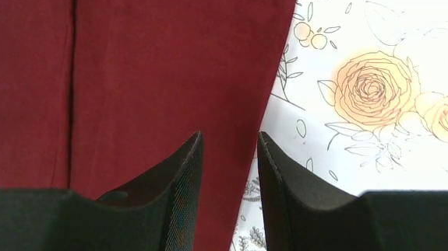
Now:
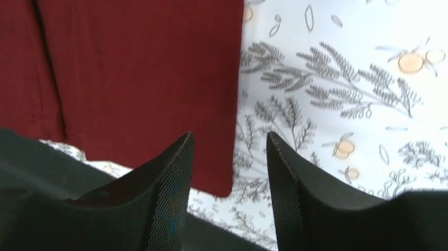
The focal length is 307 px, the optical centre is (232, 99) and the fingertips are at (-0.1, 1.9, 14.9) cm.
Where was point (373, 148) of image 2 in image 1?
out of view
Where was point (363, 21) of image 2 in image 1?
[356, 180]
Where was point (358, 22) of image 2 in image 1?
[352, 180]
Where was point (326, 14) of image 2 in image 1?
[324, 168]
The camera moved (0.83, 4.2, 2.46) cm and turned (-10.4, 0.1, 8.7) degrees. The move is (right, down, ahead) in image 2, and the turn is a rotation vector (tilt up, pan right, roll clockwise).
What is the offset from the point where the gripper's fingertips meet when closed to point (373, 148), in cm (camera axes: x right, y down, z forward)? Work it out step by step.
Same point in image 1: out of view, so can't triangulate
Depth ~ 17.8 cm
Right of the camera = (x - centre x) * depth / focal length = (373 - 232) * 17.8 / 307 = 8.2 cm
Down from the camera = (y - centre y) * depth / focal length = (148 - 99) * 17.8 / 307 = 2.8 cm
Offset = (right, down, depth) - fingertips = (8.2, 2.8, 17.8) - (-0.1, 1.9, 14.9) = (8.3, 0.9, 2.9) cm
Is that point where the fingertips would close? no
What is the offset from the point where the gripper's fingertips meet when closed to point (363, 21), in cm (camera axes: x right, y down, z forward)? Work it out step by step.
Same point in image 1: (356, 180)
Lens distortion: small
Corrected for the turn = (356, 180) rotated by (10.4, -0.1, -8.7) degrees = (359, 104)
Parallax in y = 104 - 21 = 83 px
Pixels from centre = 104 - 99 = 5 px
Depth = (focal length * move down - pixels from centre * move ahead) / parallax = (307 * 4.2 - 5 * 2.46) / 83 = (1289.4 - 12.3) / 83 = 1277.1 / 83 = 15.4 cm
Right of the camera = (x - centre x) * depth / focal length = (363 - 232) * 15.4 / 307 = 6.6 cm
Down from the camera = (y - centre y) * depth / focal length = (21 - 99) * 15.4 / 307 = -3.9 cm
Offset = (right, down, depth) - fingertips = (6.6, -3.9, 15.4) - (-0.1, 1.9, 14.9) = (6.7, -5.8, 0.5) cm
Is that point where the fingertips would close? no
